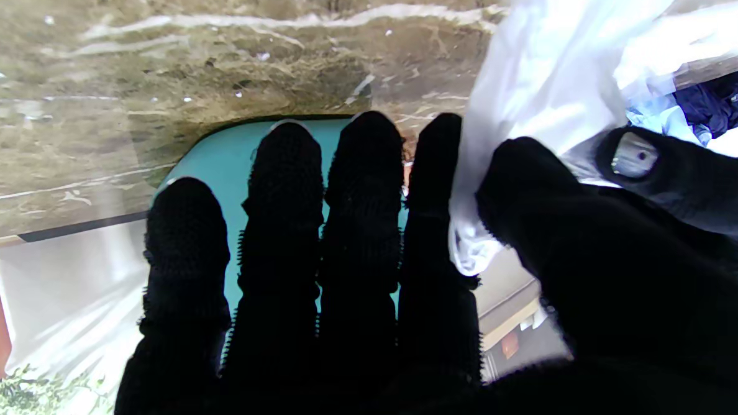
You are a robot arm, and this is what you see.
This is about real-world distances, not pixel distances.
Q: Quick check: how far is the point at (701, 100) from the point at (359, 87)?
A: 1220mm
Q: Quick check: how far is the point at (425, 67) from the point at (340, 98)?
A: 53mm
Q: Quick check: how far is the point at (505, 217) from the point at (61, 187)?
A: 290mm
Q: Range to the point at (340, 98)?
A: 206mm
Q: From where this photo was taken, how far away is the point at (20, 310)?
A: 378mm
